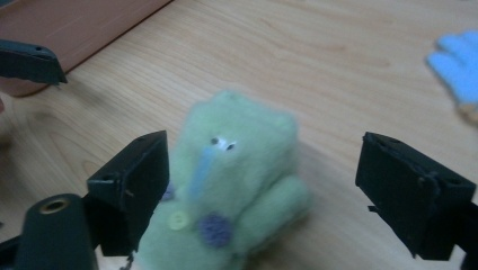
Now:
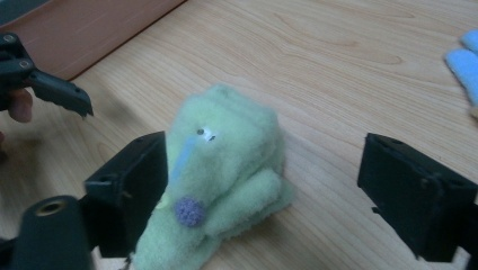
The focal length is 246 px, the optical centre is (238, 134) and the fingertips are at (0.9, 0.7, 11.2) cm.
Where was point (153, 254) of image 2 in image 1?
out of view
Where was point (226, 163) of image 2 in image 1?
[249, 173]
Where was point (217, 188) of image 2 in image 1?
[241, 200]
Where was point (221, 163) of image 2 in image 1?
[244, 173]
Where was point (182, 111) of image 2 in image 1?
[191, 120]
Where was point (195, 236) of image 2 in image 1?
[224, 256]
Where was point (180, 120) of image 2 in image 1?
[191, 130]
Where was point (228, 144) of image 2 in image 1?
[251, 153]
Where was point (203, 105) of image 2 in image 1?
[214, 112]
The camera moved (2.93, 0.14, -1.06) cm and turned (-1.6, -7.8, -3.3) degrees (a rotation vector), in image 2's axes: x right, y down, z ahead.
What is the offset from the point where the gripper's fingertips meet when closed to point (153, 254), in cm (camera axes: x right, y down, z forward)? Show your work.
Same point in image 1: out of view, so can't triangulate
Depth by eye ≈ 12.9 cm
Right of the camera = (x - centre x) · depth / focal length = (153 - 238) · 12.9 / 246 = -4.5 cm
Down from the camera = (y - centre y) · depth / focal length = (254 - 134) · 12.9 / 246 = 6.3 cm
From the fingertips = (right, down, depth) - fingertips = (-4.5, 6.3, 12.9) - (0.9, 0.7, 11.2) = (-5.4, 5.6, 1.7) cm
Between the fingers? no
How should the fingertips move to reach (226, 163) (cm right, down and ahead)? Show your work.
Same point in image 1: (249, 173)
Lens distortion: small
Without the rotation = (249, 173) rotated by (1.6, 7.8, 3.3) degrees = (281, 168)
Shift in x = 281 - 226 = 55 px
Pixels from centre = 281 - 238 = 43 px
Depth = (focal length · move right - pixels from centre · move ahead) / shift = (246 · 2.93 - 43 · (-1.06)) / 55 = (720.78 - (-45.58)) / 55 = 766.36 / 55 = 13.9 cm
Right of the camera = (x - centre x) · depth / focal length = (226 - 238) · 13.9 / 246 = -0.7 cm
Down from the camera = (y - centre y) · depth / focal length = (163 - 134) · 13.9 / 246 = 1.6 cm
From the fingertips = (right, down, depth) - fingertips = (-0.7, 1.6, 13.9) - (0.9, 0.7, 11.2) = (-1.6, 0.9, 2.7) cm
Between the fingers? no
